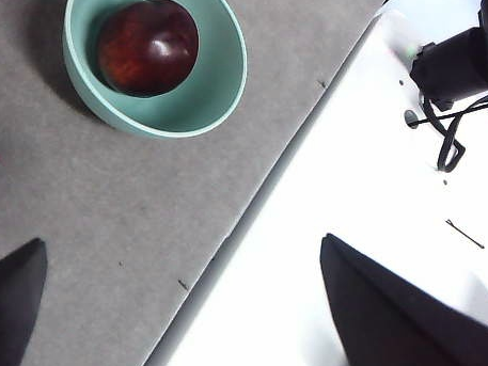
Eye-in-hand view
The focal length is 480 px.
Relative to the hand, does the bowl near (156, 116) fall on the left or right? left
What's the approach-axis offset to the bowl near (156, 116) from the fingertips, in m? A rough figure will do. 0.21
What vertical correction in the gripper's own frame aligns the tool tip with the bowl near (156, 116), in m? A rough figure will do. down by 0.03
